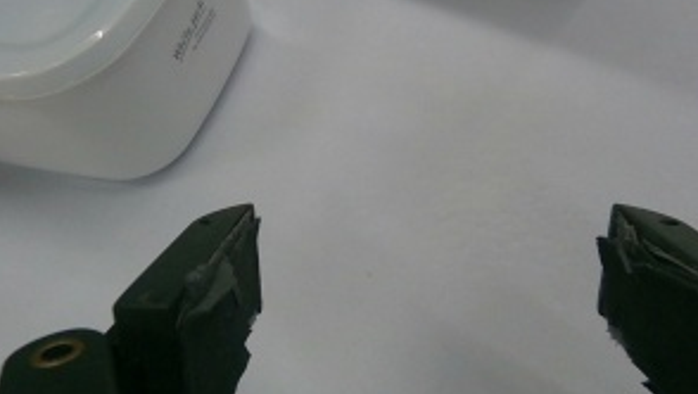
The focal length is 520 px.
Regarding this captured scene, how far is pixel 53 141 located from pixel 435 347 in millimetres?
143

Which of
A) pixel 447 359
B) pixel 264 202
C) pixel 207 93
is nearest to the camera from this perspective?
pixel 447 359

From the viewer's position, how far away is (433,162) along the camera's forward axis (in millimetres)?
183

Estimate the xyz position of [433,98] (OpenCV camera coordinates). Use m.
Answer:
(0.033, -0.038, 0.198)

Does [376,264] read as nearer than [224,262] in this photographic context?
No

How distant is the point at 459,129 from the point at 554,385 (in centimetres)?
9.4

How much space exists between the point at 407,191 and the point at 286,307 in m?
0.057

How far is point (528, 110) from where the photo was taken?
0.615 feet

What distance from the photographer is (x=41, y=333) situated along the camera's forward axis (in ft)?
0.580

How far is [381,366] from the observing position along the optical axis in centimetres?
15.0

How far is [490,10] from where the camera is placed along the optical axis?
0.217m

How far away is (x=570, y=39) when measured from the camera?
0.661 feet

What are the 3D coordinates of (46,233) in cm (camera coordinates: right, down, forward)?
(-11.2, 1.4, 19.9)

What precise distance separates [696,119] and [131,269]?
205 mm

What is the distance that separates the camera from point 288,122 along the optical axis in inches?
8.07

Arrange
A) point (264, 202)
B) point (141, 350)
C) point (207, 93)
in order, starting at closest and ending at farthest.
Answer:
point (141, 350), point (264, 202), point (207, 93)

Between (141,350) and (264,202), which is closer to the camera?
(141,350)

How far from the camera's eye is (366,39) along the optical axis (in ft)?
0.725

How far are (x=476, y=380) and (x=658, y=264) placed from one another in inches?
3.07

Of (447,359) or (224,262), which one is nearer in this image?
(224,262)

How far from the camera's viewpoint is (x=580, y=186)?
168 millimetres

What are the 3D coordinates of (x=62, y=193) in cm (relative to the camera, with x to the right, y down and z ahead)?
(-11.1, -0.1, 20.8)

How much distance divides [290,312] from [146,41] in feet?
0.320
